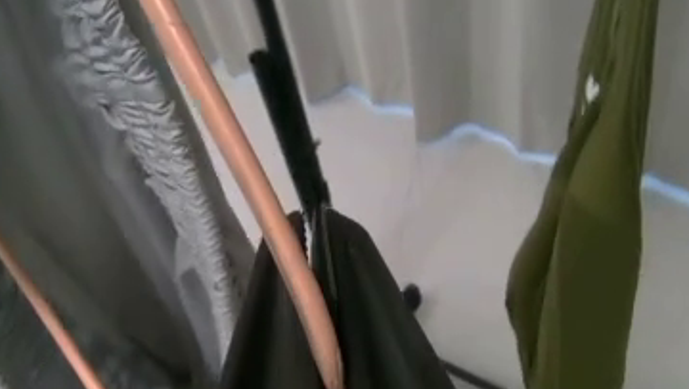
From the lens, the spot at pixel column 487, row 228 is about 147 cm away.
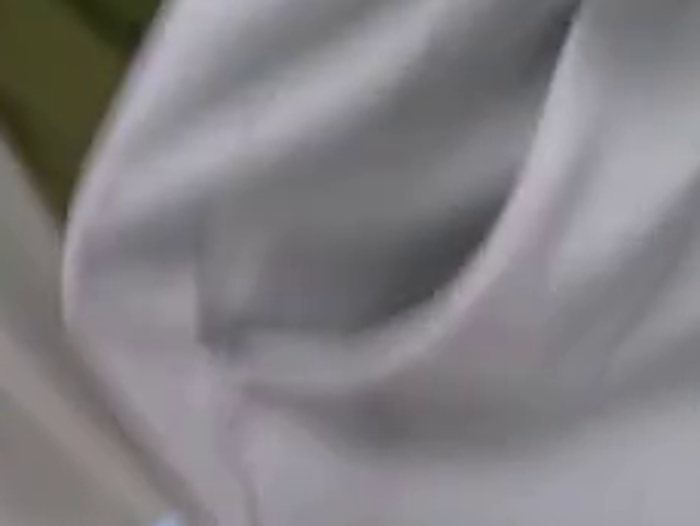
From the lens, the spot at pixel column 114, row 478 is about 143 cm away.
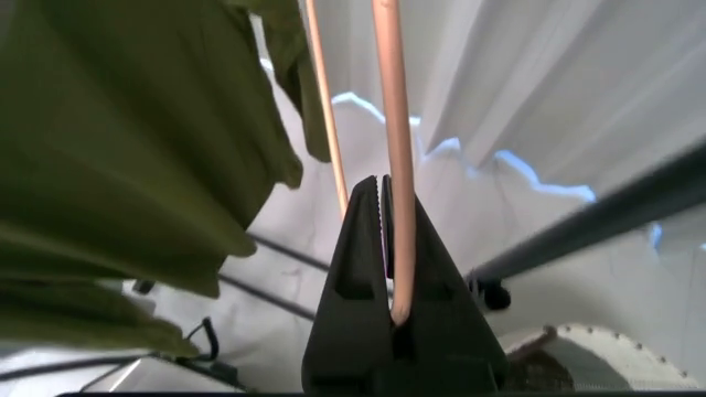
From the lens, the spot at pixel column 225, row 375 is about 97 cm away.
